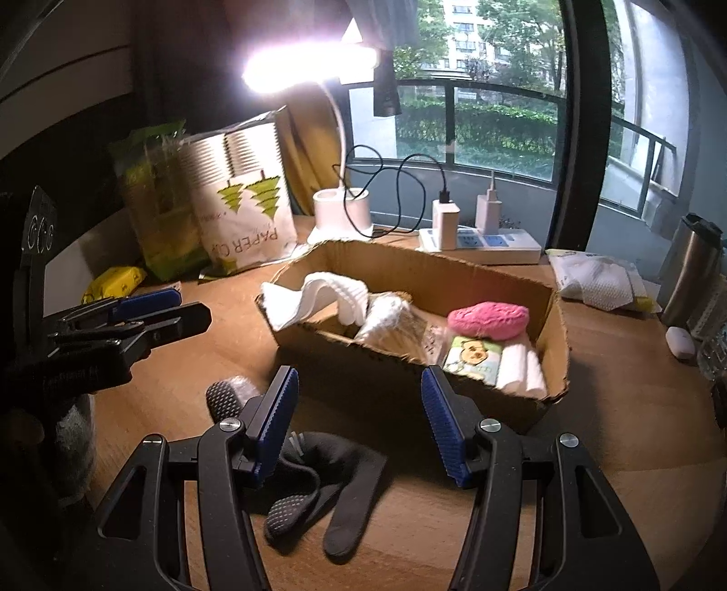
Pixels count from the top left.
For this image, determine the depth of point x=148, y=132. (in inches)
10.4

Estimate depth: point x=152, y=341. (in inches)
4.7

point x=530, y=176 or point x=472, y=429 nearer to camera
point x=472, y=429

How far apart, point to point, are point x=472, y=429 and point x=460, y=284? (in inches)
8.5

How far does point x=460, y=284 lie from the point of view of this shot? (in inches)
10.7

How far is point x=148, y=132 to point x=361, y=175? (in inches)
14.5

